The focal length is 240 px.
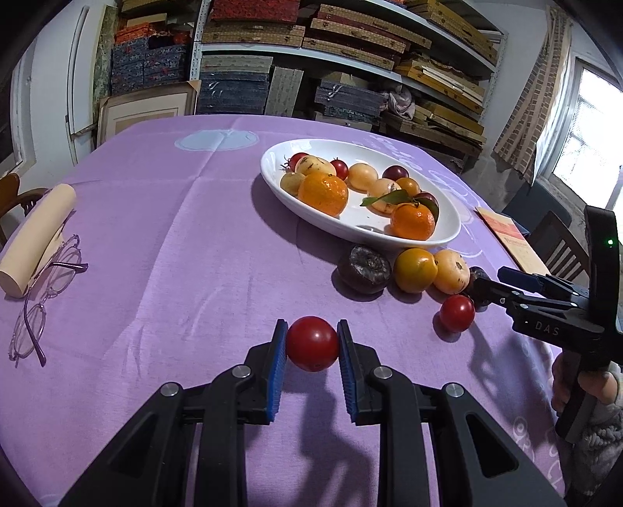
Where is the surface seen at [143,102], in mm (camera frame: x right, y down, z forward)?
(-905, -871, 806)

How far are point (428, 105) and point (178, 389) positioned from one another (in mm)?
1721

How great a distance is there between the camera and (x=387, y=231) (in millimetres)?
243

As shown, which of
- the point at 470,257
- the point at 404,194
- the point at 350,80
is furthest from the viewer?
the point at 350,80

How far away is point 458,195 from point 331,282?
0.44m

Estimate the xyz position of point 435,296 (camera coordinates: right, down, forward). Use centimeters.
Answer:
(11.4, 2.9, 20.2)

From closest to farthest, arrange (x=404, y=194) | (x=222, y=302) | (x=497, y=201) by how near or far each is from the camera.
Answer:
(x=222, y=302) → (x=404, y=194) → (x=497, y=201)

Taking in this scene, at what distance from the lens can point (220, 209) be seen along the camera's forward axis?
9.00 inches

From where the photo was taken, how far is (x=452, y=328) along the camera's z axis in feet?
0.54

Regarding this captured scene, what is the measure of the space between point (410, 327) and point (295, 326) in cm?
10.6

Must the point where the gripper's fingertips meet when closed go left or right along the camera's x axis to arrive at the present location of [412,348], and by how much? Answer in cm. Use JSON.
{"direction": "right", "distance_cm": 7.4}

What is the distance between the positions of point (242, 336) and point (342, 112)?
140.0 cm

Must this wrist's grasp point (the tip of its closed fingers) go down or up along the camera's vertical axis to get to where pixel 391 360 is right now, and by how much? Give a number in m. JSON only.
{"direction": "down", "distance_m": 0.030}

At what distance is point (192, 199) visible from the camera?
0.764ft

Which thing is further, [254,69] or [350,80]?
[350,80]

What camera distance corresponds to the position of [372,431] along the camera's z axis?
113 millimetres

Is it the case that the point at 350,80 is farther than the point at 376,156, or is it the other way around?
the point at 350,80

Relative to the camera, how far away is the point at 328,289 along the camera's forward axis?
18.4 centimetres

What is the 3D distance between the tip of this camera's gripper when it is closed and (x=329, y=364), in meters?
0.03

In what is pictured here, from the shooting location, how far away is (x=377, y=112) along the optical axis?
1.20m

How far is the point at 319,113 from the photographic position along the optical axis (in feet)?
3.85

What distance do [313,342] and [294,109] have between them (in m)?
1.50

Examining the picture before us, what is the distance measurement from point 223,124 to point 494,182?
1.74 m

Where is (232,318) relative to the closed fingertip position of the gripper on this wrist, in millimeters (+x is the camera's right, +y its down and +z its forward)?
(-53, 0, 19)

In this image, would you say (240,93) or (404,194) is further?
(240,93)

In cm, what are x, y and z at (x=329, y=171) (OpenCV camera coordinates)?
(1.8, -10.4, 25.0)

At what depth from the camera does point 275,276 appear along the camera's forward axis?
0.598 ft
